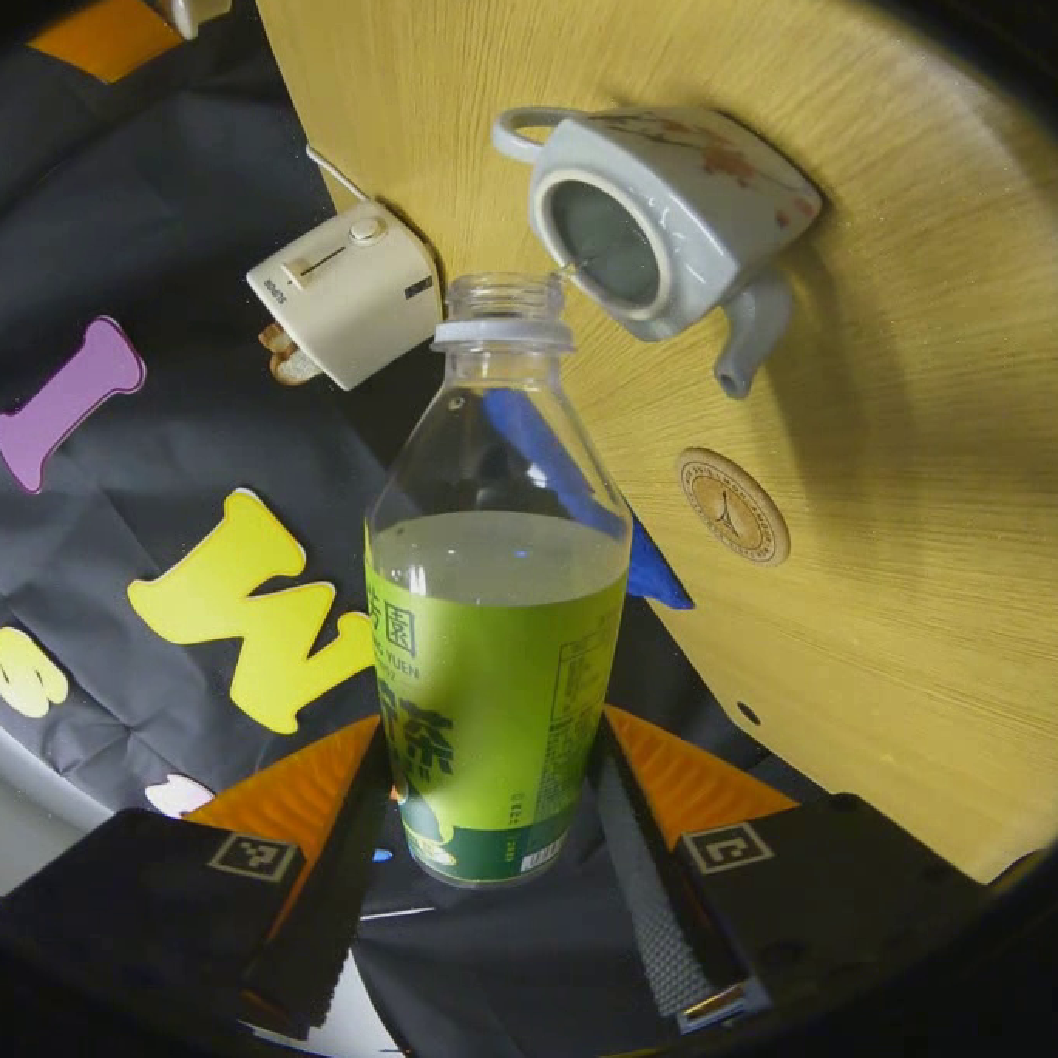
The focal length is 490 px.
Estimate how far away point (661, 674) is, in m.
0.677
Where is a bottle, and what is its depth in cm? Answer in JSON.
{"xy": [501, 522], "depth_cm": 9.1}
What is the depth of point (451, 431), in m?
0.099
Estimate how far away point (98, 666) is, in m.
0.591
